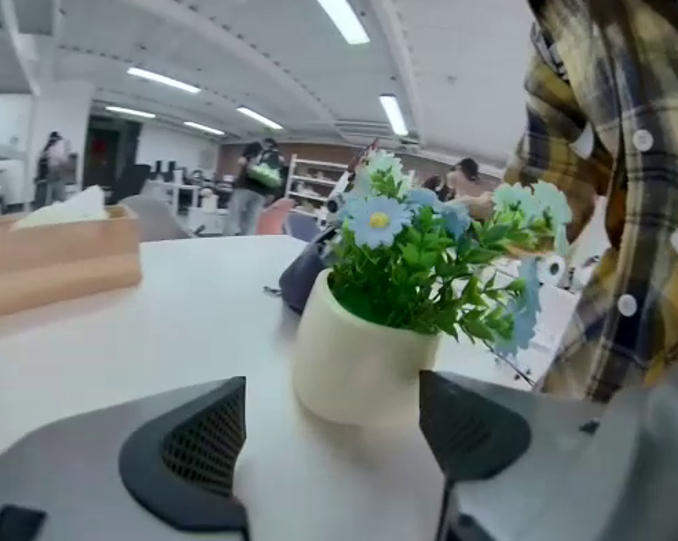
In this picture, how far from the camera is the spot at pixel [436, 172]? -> Along the camera's viewing axis, the spot at pixel [436, 172] is 411 cm out.
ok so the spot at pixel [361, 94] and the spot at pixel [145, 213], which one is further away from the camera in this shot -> Between the spot at pixel [361, 94] and the spot at pixel [145, 213], the object deeper in the scene is the spot at pixel [361, 94].
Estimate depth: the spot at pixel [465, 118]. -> In camera coordinates, the spot at pixel [465, 118] has a depth of 268 cm.
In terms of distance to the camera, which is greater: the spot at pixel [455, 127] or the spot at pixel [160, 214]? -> Between the spot at pixel [455, 127] and the spot at pixel [160, 214], the object deeper in the scene is the spot at pixel [455, 127].
